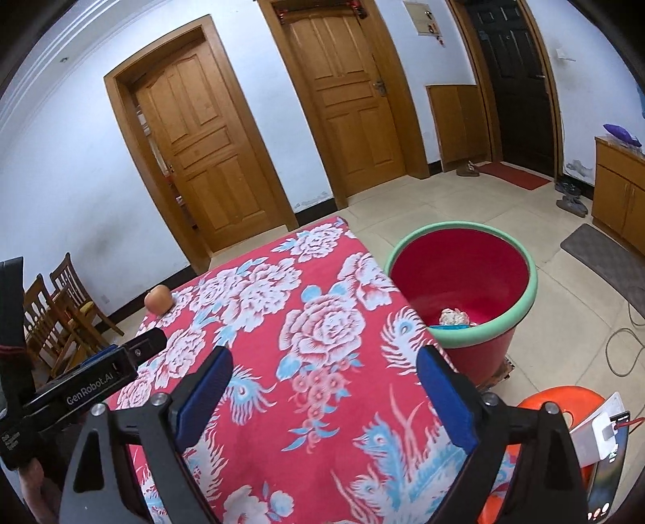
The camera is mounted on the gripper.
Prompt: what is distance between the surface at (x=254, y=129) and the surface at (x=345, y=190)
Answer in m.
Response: 1.00

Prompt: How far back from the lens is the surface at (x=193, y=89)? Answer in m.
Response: 1.36

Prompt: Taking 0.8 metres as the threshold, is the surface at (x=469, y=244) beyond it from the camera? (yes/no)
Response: no

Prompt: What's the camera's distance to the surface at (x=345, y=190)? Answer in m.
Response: 2.17

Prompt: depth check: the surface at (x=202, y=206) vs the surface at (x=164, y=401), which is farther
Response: surface at (x=202, y=206)

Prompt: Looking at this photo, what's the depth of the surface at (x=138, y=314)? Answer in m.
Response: 1.86

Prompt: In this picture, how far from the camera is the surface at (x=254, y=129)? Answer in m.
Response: 1.52

